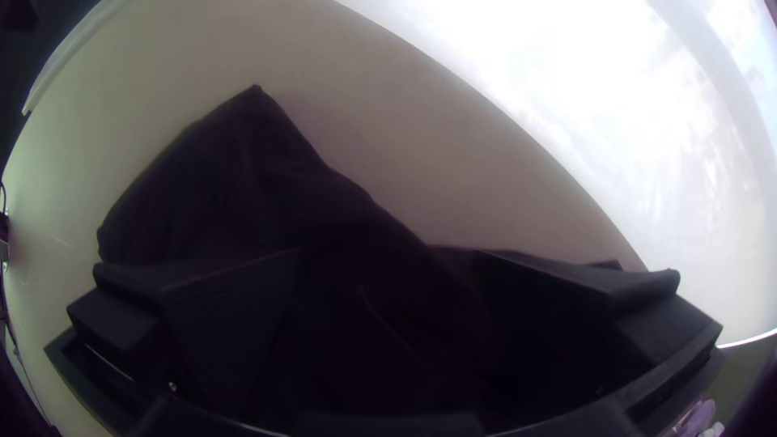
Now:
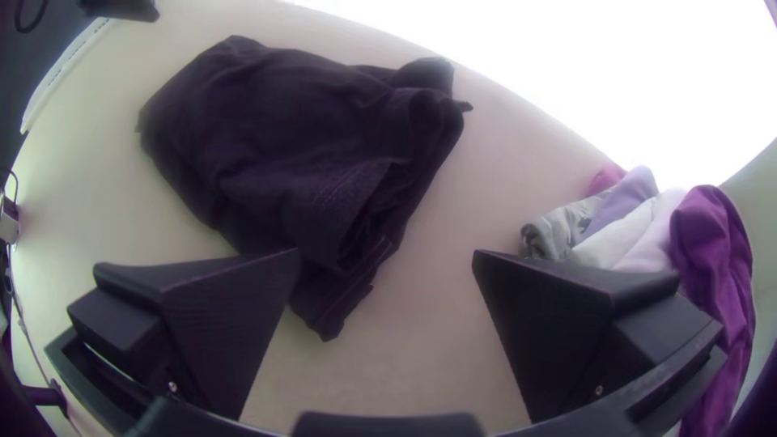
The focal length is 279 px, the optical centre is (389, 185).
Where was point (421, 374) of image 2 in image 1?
out of view
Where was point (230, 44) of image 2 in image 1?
[240, 132]
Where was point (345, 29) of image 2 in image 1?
[468, 120]
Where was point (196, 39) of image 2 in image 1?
[204, 64]
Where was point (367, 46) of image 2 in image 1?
[506, 178]
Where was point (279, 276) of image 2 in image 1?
on the gripper
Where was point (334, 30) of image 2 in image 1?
[450, 117]
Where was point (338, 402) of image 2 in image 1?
out of view
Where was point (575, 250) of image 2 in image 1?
out of view
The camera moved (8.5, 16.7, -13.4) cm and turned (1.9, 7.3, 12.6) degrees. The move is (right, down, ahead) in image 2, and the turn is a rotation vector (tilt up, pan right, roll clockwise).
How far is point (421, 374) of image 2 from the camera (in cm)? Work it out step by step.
In image 1: out of view, so can't triangulate
Depth by eye ≈ 17.7 cm
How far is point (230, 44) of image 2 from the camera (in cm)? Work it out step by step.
In image 1: (240, 132)
Lens distortion: too large to triangulate
Depth by eye ≈ 26.7 cm
